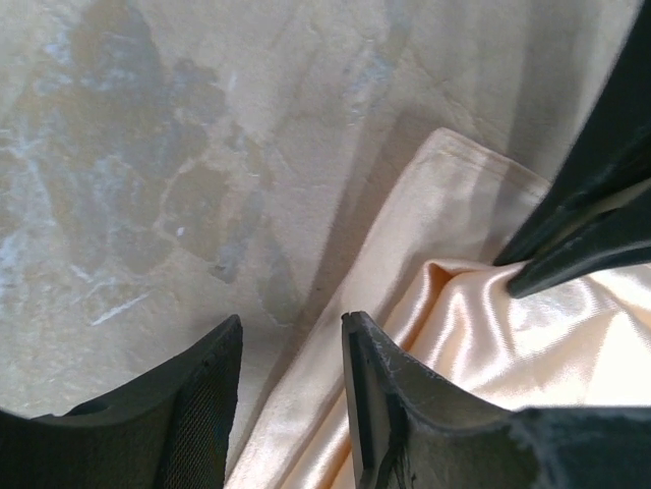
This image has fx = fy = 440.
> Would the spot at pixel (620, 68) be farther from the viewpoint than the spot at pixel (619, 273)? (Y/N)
N.
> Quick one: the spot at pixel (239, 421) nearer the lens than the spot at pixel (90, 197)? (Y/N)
N.
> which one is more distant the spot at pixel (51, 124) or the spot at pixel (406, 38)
The spot at pixel (406, 38).
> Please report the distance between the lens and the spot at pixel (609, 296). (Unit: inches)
Roughly 7.1 in.
